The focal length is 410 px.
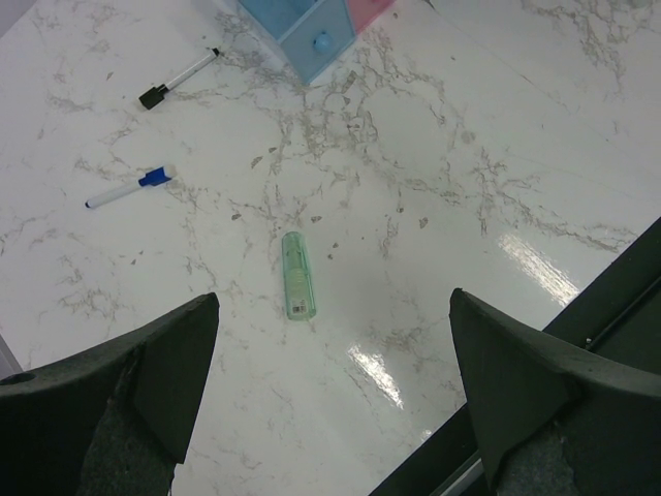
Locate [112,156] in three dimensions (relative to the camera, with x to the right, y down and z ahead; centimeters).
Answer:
(-25.8, -10.7, 46.2)

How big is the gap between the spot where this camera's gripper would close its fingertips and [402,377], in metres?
0.243

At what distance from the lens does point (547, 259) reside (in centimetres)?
35.6

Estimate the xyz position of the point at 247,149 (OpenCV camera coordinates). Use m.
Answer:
(-0.095, -0.106, 0.430)

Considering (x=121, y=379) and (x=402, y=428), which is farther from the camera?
(x=402, y=428)

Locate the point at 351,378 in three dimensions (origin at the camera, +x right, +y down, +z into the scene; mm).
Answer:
(14, 119, 372)

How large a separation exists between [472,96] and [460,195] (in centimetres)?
10.0

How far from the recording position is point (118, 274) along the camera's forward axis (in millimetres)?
436

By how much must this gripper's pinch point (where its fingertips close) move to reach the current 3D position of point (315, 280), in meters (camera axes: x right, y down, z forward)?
(-0.019, 0.011, 0.244)

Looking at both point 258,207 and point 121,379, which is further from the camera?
point 258,207

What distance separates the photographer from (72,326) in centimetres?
43.7

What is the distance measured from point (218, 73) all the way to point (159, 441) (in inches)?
17.21

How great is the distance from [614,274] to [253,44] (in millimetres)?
427

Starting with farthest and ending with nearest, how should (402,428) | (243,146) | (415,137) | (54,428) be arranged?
(243,146) > (415,137) > (402,428) > (54,428)

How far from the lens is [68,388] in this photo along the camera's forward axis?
0.068m

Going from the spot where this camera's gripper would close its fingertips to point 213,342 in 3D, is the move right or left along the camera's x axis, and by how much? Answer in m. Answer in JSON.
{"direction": "left", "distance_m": 0.042}

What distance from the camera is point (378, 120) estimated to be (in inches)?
16.00

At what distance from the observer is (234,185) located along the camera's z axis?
16.76 inches

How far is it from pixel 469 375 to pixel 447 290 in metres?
0.247

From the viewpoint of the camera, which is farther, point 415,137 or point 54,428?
point 415,137

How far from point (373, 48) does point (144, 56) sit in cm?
27.3

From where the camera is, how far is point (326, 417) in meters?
0.371

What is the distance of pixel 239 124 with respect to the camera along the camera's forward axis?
43.6cm

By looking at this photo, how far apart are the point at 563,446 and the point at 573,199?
341 millimetres

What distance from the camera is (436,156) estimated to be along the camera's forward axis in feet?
1.276

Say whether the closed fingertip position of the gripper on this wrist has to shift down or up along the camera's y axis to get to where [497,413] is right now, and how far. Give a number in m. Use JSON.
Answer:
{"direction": "down", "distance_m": 0.024}

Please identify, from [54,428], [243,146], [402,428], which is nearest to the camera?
[54,428]
